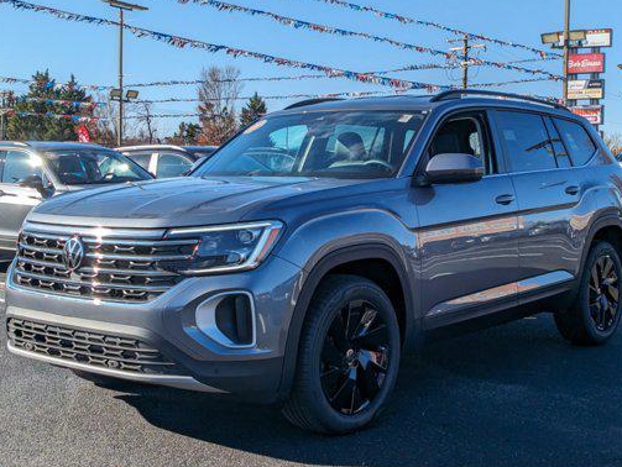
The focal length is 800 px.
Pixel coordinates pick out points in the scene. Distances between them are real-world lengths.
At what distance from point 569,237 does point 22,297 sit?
12.2 ft

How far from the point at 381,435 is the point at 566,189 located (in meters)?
2.62

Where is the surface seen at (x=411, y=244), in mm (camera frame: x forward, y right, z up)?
(4304, 539, -56)

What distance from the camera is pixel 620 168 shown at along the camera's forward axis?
6.70 metres

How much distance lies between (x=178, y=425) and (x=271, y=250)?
48.0 inches

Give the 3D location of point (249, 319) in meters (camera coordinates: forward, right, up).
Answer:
(3.56, -0.27, -0.38)

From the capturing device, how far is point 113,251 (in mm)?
3700

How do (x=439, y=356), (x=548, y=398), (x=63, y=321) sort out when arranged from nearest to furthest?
(x=63, y=321), (x=548, y=398), (x=439, y=356)

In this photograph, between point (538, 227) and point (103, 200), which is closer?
point (103, 200)

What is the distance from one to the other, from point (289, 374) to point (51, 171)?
696cm

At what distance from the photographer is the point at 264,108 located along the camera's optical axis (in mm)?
71248

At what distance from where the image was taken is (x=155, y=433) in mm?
4094

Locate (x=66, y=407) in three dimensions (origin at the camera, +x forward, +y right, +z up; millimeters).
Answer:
(4518, -1370, -972)

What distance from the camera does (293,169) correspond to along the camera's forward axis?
475cm

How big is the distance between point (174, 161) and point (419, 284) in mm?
10000

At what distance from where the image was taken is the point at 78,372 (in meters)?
4.01

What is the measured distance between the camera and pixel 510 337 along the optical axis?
647cm

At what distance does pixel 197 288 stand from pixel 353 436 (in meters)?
1.18

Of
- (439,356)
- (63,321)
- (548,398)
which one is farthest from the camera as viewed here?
(439,356)

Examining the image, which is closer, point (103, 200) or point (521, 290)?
point (103, 200)

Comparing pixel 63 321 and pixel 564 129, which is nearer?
pixel 63 321

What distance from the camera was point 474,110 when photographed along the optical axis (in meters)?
5.22

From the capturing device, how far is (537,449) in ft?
12.7
